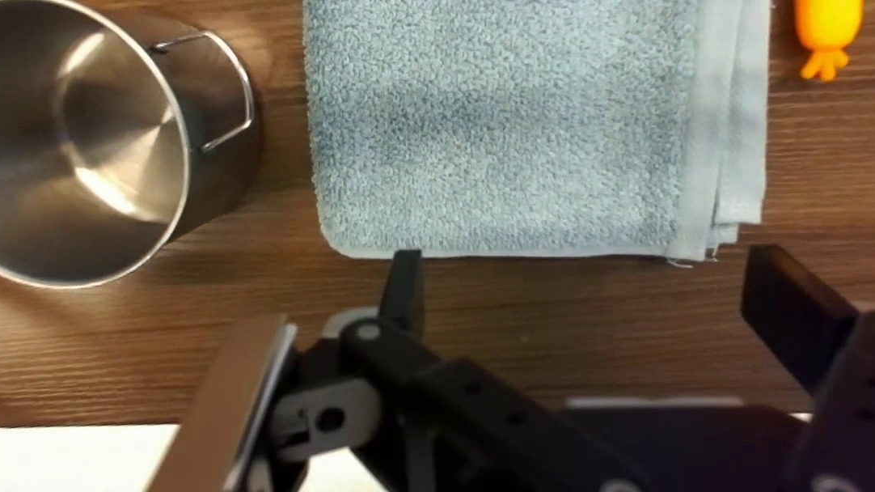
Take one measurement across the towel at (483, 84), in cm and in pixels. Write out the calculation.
True size ~ 16.8 cm
Edges: (308, 84), (765, 84)
Size in the image = 765 - 308 = 457 px
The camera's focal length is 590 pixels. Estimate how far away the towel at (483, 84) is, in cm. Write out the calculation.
Depth = focal length * true size / size in the image = 590 * 16.8 / 457 = 21.7 cm
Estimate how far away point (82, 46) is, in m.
0.24
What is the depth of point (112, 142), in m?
0.25
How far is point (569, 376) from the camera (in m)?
0.27
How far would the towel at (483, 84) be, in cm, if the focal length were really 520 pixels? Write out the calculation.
Depth = focal length * true size / size in the image = 520 * 16.8 / 457 = 19.1 cm
